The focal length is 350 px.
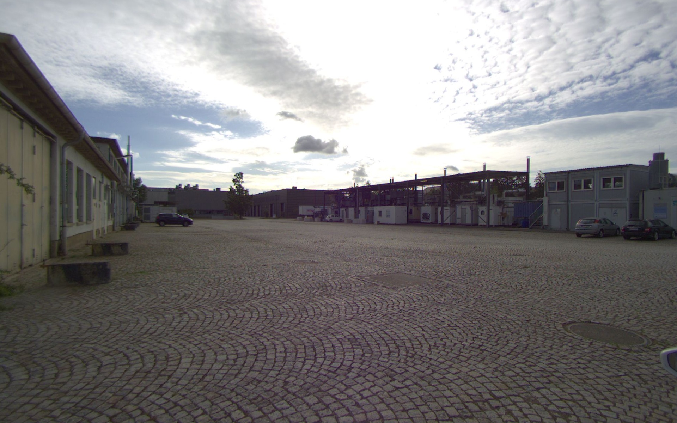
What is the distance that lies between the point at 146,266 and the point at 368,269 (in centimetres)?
583

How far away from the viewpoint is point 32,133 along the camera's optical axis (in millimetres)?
9322

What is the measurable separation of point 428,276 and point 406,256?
3.64m

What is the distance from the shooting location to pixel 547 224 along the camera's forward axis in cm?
3639

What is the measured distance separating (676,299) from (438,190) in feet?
177

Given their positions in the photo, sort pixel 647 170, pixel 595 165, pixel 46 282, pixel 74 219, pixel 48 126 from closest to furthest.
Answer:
pixel 46 282 → pixel 48 126 → pixel 74 219 → pixel 647 170 → pixel 595 165

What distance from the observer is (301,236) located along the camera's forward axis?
2159cm

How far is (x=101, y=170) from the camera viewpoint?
71.7 feet

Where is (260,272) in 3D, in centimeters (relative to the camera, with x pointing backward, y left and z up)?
(-834, 193, -134)

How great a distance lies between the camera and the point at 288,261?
10.4 m

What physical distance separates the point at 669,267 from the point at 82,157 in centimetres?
2195

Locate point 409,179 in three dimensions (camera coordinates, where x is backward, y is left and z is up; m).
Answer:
(-60.51, -11.87, 5.80)

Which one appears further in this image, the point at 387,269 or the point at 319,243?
the point at 319,243

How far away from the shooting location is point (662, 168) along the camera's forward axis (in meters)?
28.8

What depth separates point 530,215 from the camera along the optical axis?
40.8m

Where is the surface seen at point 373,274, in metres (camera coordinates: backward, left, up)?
(-8.09, -0.75, -1.34)

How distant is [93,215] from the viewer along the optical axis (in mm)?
19101

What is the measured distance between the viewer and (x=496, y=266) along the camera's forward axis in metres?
9.28

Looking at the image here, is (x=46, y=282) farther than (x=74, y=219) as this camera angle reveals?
No

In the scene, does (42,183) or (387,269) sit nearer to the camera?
(387,269)

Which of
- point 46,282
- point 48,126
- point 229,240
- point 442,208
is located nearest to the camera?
point 46,282

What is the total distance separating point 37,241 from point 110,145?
25.2m

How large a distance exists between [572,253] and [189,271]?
12.4m
